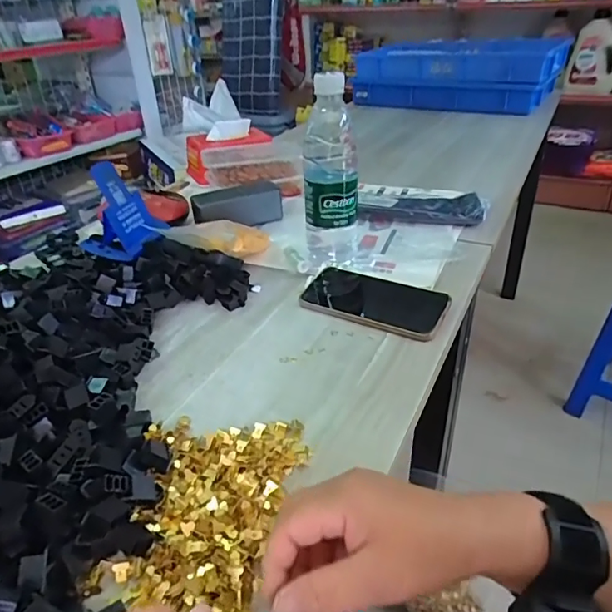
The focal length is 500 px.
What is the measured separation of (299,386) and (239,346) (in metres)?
0.09

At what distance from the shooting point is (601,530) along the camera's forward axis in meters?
0.29

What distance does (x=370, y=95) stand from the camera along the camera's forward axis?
1.52 m

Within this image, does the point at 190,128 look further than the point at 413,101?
Yes

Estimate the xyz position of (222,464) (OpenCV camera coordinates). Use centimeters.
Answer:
(-6.2, 11.8, 37.4)

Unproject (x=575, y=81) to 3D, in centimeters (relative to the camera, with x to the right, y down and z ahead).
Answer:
(104.7, -87.3, 195.2)

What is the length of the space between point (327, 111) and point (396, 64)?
1.01m

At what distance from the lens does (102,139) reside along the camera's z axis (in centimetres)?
210.5

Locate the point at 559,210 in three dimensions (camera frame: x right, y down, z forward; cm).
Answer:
(118.0, -44.4, 234.5)

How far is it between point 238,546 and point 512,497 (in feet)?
0.57

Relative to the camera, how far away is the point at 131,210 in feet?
2.10

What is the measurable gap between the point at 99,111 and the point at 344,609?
2.39m

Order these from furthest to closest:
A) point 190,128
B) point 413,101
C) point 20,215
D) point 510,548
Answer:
point 190,128
point 20,215
point 413,101
point 510,548

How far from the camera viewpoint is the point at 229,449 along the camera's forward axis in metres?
0.39

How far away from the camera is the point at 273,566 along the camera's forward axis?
281 millimetres

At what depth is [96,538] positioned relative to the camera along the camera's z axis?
31.7 centimetres

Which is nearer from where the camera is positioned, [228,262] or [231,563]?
[231,563]

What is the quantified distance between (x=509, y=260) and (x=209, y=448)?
161.7cm

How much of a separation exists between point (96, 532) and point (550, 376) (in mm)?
1480

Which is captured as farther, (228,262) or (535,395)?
(535,395)

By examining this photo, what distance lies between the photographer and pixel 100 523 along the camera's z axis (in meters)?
0.32

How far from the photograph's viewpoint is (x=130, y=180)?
7.309 ft

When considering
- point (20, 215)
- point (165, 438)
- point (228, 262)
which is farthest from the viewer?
point (20, 215)
